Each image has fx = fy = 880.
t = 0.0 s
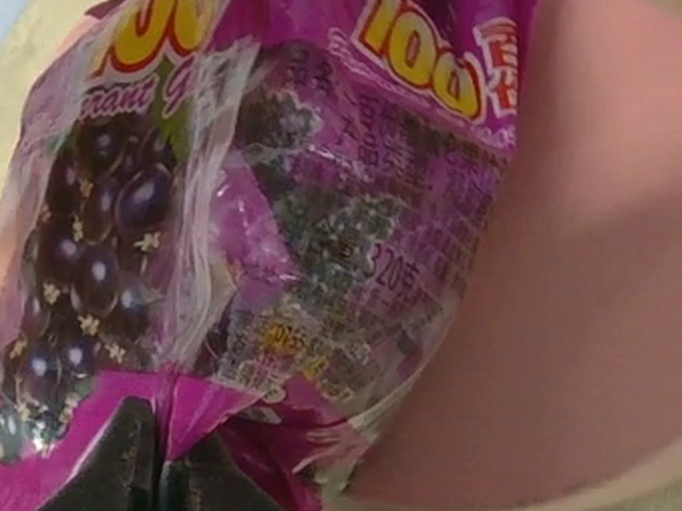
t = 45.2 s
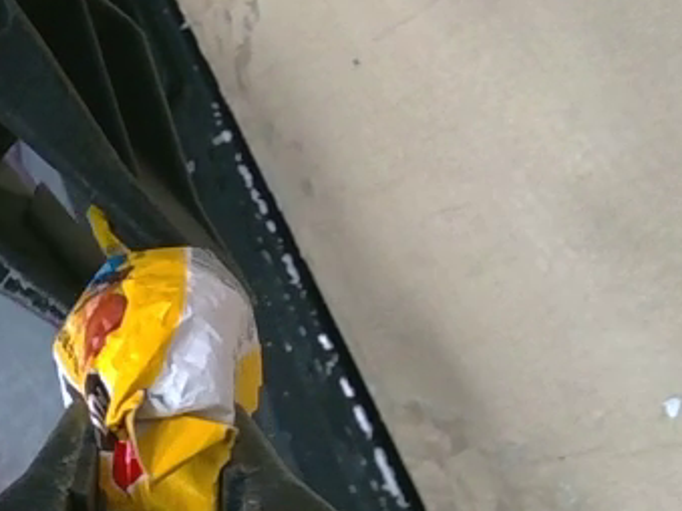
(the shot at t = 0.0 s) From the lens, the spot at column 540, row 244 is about 17.0 centimetres away.
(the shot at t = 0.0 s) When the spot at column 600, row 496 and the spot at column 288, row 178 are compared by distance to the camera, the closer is the spot at column 288, row 178.
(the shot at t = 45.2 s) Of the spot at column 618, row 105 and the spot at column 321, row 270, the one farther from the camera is the spot at column 321, row 270.
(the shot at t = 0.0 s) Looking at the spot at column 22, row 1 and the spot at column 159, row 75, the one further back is the spot at column 22, row 1.
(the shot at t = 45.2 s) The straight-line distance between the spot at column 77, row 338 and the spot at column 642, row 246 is 18.5 centimetres.
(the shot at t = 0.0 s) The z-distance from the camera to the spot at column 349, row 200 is 13.5 centimetres.
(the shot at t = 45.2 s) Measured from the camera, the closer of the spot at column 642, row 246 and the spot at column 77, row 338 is the spot at column 77, row 338.
